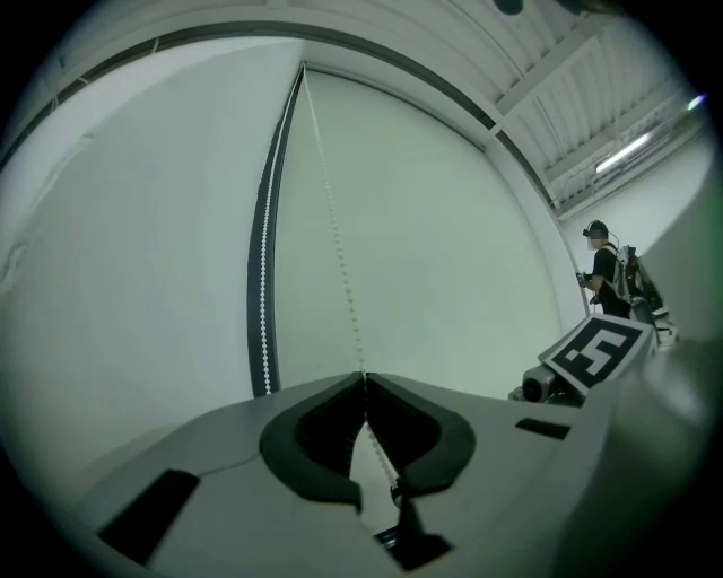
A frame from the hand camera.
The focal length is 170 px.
**Question:** Depth of the surface at [428, 227] from the viewer?
**Answer:** It's 0.399 meters away.

**Question:** Taking depth into account, what's the distance between the surface at [495, 244] and the surface at [408, 156]?
**Answer:** ~0.438 meters

**Question:** The surface at [408, 368]: less than 0.1 meters from camera? (yes/no)
**Answer:** no

**Question:** Is the surface at [408, 156] more than 0.95 meters from where the picture was taken? (yes/no)
**Answer:** no

**Question:** Need depth of the surface at [495, 244] from the camera.
**Answer:** About 0.508 meters.

